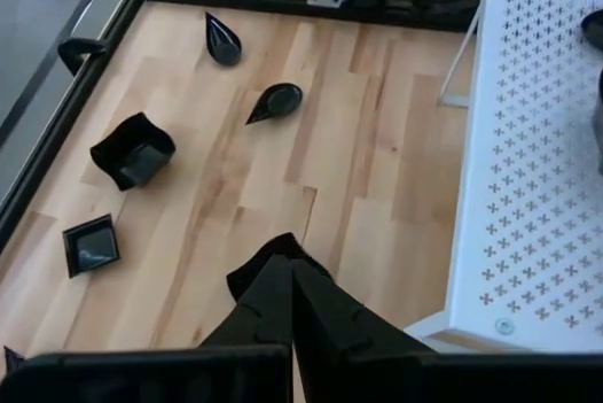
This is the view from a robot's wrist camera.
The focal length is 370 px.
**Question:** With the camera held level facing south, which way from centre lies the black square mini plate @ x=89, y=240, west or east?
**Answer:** East.

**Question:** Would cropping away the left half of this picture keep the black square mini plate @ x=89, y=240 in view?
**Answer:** No.

